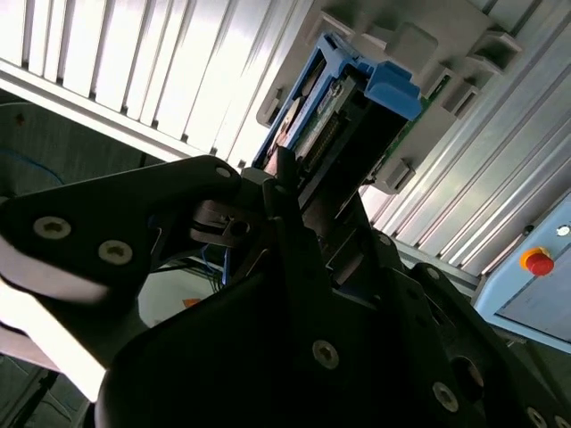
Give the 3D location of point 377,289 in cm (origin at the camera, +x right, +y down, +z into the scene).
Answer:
(2.7, 2.2, 10.2)

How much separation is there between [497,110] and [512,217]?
0.157 metres

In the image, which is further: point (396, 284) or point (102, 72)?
point (102, 72)

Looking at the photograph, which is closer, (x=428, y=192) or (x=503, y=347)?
(x=503, y=347)

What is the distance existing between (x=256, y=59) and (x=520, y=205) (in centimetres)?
38.9

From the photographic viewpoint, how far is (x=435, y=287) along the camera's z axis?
0.115m

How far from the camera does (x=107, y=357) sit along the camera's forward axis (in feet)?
0.211

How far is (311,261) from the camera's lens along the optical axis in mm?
89

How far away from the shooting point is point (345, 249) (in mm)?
132

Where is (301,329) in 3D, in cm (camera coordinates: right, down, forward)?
(0.3, 2.3, 6.9)

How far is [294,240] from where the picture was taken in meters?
0.094

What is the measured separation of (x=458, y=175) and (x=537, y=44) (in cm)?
16.0

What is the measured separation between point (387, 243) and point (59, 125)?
1.521 metres

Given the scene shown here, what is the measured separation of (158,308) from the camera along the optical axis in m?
1.506

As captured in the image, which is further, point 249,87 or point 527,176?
point 527,176

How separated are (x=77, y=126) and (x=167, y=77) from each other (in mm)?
1120

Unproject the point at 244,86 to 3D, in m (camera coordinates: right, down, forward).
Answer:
(-0.047, -0.146, 0.409)

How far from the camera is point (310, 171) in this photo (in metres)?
0.138

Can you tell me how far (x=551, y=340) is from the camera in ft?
1.786

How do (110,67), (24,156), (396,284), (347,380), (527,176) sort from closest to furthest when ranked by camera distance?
(347,380) → (396,284) → (110,67) → (527,176) → (24,156)

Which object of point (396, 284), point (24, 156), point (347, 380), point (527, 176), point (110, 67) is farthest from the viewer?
point (24, 156)

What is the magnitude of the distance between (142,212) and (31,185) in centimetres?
172.1

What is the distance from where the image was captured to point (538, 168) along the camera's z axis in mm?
439
